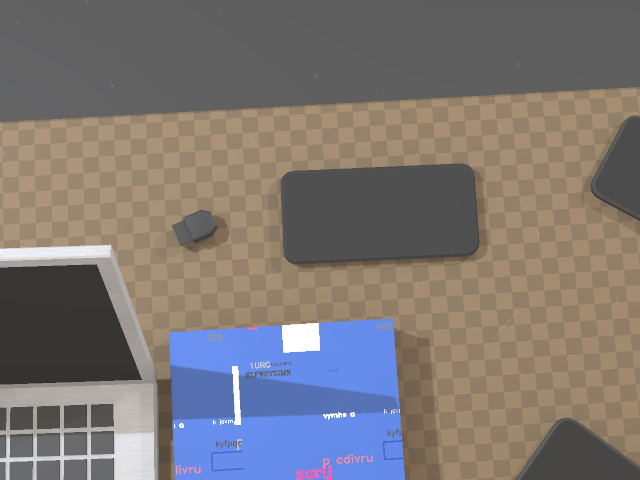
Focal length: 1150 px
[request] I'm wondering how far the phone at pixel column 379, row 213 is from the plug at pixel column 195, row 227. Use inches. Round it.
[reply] 5 in.
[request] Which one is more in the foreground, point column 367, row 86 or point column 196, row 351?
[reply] Point column 196, row 351.
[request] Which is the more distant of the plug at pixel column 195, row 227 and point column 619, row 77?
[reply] Point column 619, row 77.
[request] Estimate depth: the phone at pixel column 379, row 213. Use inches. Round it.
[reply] 33 in.
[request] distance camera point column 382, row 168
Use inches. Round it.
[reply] 34 in.
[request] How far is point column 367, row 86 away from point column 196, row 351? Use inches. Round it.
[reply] 39 in.
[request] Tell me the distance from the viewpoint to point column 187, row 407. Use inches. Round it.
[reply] 32 in.
